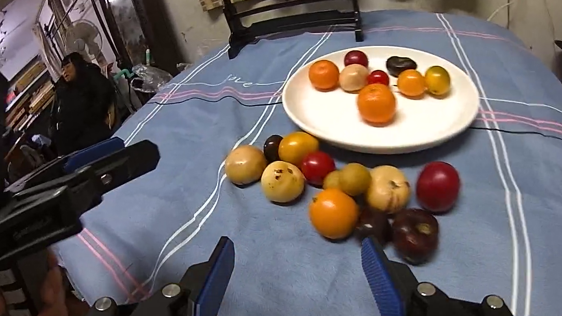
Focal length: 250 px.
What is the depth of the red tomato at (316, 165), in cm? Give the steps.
Physical size ≈ 3.1 cm
Endpoints: (306, 178), (327, 154)
Apparent size = √((327 - 306)² + (178 - 154)²) = 32 px
Depth = focal length × physical size / apparent size = 250 × 3.1 / 32 = 24.2 cm
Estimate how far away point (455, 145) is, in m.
0.230
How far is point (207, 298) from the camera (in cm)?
7.5
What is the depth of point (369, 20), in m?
0.572
